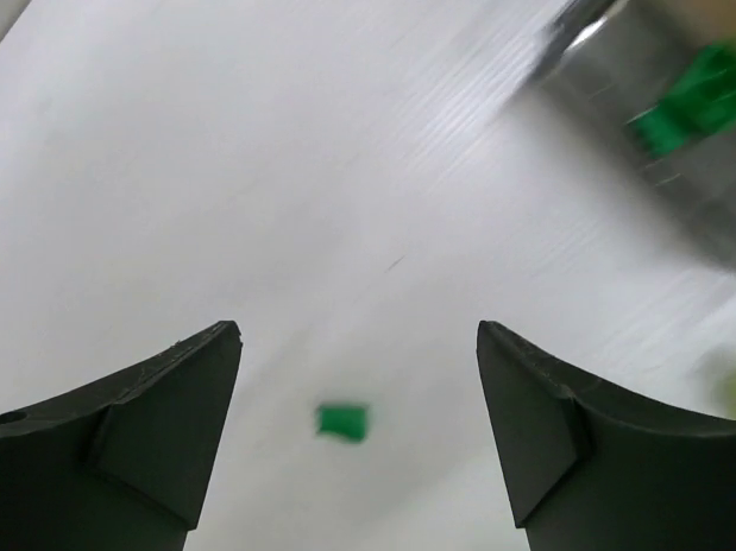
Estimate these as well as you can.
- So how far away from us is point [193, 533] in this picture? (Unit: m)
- 0.317 m.
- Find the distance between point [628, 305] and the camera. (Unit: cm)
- 25.8 cm.
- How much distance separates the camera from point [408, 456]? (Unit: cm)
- 28.8 cm.
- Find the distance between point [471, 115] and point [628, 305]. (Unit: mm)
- 138 mm.
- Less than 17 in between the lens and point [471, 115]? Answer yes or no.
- Yes.
